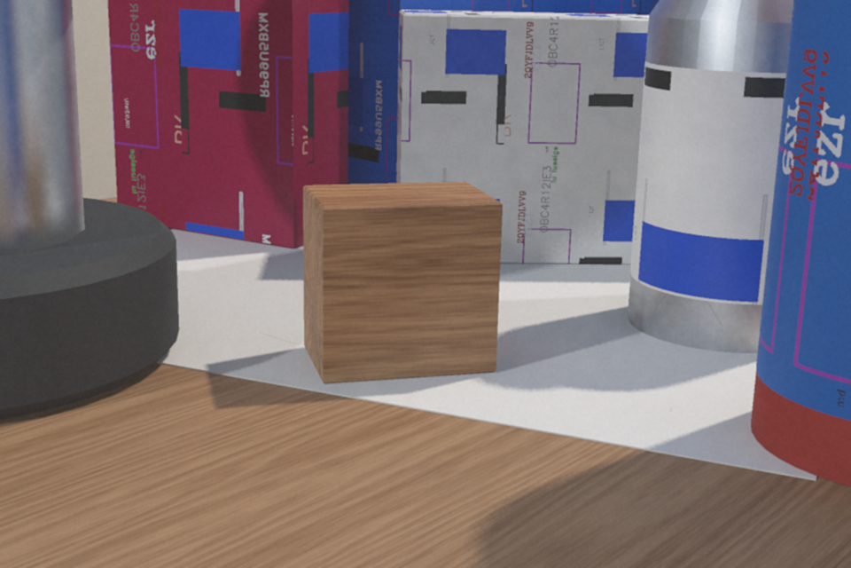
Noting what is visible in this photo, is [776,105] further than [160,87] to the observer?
No

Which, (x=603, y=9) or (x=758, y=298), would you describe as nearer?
(x=758, y=298)

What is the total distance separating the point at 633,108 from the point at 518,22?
0.176 feet

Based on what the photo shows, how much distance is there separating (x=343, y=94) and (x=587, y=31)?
0.347 ft

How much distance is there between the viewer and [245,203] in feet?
1.52

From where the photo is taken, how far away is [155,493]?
0.24 m

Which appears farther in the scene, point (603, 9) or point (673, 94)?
point (603, 9)

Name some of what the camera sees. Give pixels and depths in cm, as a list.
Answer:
- block (401, 280): 30.5 cm

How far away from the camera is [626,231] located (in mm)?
439

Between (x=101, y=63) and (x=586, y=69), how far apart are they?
3408mm

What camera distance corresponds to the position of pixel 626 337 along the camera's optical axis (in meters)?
0.35

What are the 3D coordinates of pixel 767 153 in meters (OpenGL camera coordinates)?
(0.097, 0.037, -0.326)

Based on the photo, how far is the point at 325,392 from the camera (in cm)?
30.3

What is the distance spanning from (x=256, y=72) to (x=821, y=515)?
0.933 feet

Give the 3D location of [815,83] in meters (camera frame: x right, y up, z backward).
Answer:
(0.083, 0.043, -0.246)

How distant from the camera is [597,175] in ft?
1.42

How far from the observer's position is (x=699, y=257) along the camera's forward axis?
33.8 centimetres

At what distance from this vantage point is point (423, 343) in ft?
1.02
